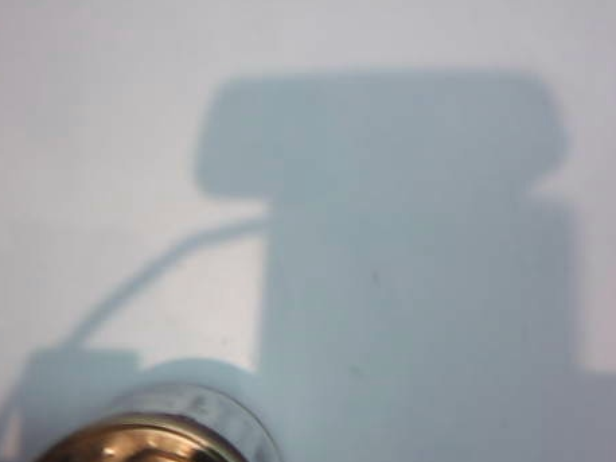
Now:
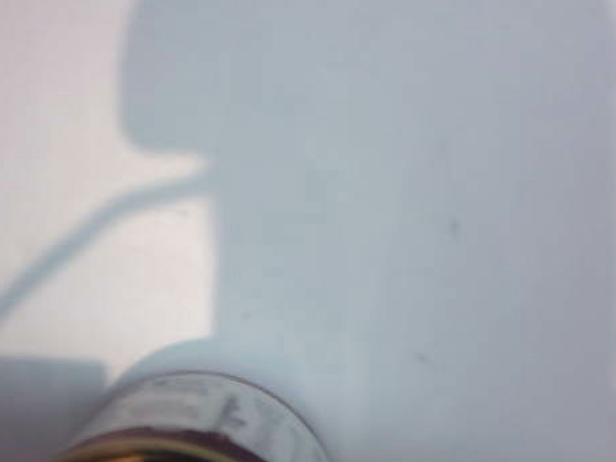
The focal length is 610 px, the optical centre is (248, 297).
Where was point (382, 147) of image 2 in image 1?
[315, 215]
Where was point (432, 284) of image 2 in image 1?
[355, 316]
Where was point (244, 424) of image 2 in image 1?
[207, 413]
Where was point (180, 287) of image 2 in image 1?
[167, 318]
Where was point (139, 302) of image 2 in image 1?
[135, 330]
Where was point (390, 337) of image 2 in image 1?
[325, 356]
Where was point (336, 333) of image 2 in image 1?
[285, 353]
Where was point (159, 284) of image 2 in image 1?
[150, 316]
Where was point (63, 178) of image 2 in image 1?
[81, 236]
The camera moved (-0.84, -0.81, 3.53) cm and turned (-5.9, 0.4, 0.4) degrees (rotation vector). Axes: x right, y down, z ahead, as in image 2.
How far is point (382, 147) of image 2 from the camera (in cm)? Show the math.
Match in image 1: (315, 215)
Lens distortion: small
With the camera's turn undone = (315, 215) rotated by (5.9, -0.4, -0.4) degrees = (311, 150)
Parallax in x = 311 - 382 = -71 px
Pixels from centre = 311 - 248 = 63 px
Depth = (focal length * move right - pixels from centre * move ahead) / parallax = (610 * (-0.84) - 63 * 3.53) / (-71) = (-512.4 - 222.39) / (-71) = -734.79 / (-71) = 10.3 cm
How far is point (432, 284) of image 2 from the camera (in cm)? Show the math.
Match in image 1: (355, 316)
Lens distortion: small
With the camera's turn undone = (355, 316) rotated by (5.9, -0.4, -0.4) degrees = (351, 252)
Parallax in x = 351 - 432 = -81 px
Pixels from centre = 351 - 248 = 103 px
Depth = (focal length * move right - pixels from centre * move ahead) / parallax = (610 * (-0.84) - 103 * 3.53) / (-81) = (-512.4 - 363.59) / (-81) = -875.99 / (-81) = 10.8 cm
